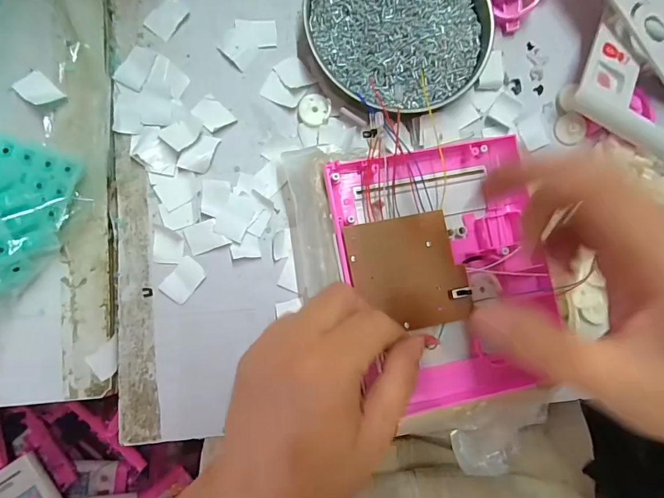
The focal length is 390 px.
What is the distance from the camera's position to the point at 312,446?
0.163 meters

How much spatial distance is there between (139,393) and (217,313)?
0.072 meters

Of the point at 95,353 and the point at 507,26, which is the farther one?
the point at 507,26

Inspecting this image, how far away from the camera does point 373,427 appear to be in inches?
7.08

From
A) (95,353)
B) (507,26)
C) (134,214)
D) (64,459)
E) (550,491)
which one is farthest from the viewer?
(64,459)

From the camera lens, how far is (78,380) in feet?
0.836

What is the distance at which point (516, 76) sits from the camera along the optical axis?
31.2 cm

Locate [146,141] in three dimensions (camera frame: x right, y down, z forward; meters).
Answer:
(-0.127, -0.074, 0.271)

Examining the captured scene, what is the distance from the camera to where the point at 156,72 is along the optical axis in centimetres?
27.3

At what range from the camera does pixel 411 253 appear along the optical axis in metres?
0.257

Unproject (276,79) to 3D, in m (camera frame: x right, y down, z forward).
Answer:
(-0.041, -0.125, 0.290)

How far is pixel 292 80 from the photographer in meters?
0.292

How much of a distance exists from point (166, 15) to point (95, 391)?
0.264 meters

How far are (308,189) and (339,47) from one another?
4.49 inches

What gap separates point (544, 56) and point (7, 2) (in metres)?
0.394

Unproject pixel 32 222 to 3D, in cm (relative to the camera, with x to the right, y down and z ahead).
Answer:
(-18.4, -1.6, 24.2)

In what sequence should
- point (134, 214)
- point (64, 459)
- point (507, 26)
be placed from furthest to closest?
1. point (64, 459)
2. point (507, 26)
3. point (134, 214)

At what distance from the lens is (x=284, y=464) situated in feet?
0.539

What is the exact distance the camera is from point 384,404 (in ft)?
0.615

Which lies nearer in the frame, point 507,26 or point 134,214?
point 134,214

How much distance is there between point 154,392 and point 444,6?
34.3cm

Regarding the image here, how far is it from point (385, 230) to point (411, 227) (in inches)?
0.68

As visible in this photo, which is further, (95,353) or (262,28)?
(262,28)
